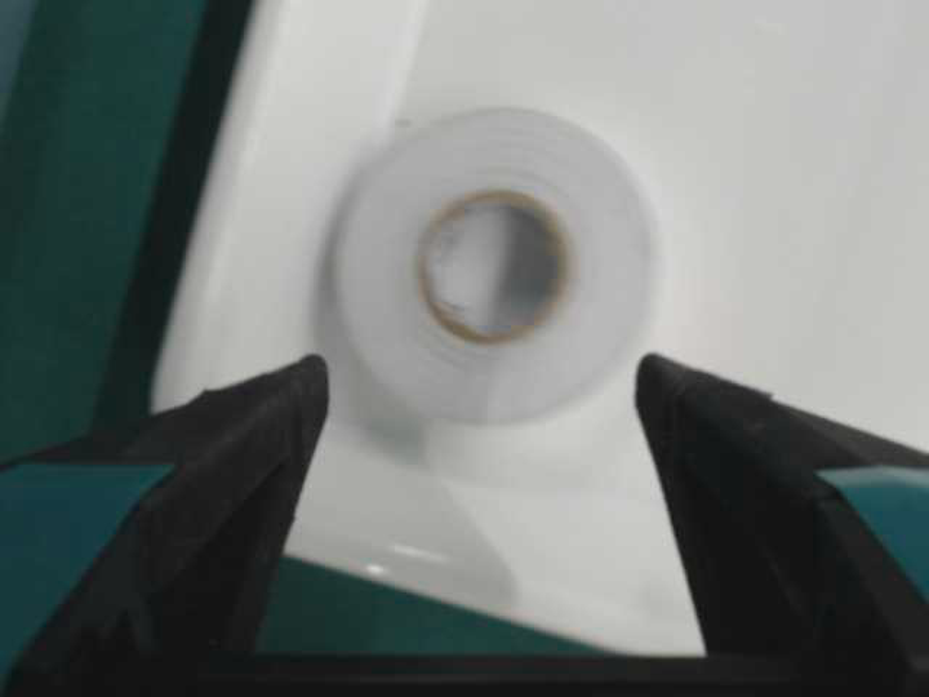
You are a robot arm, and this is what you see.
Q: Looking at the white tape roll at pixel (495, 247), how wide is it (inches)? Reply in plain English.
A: Roughly 2.9 inches.
